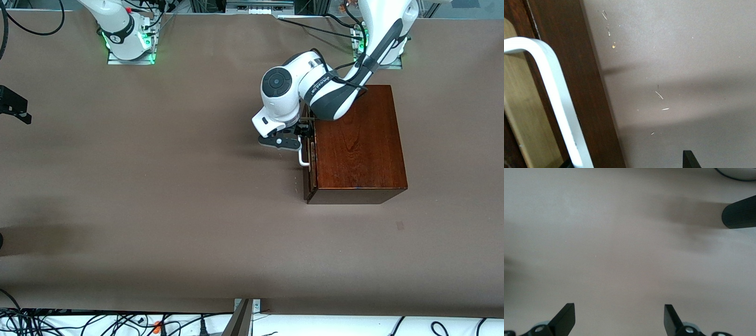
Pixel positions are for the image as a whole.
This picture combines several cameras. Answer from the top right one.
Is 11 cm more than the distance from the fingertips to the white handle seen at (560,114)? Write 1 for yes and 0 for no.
1

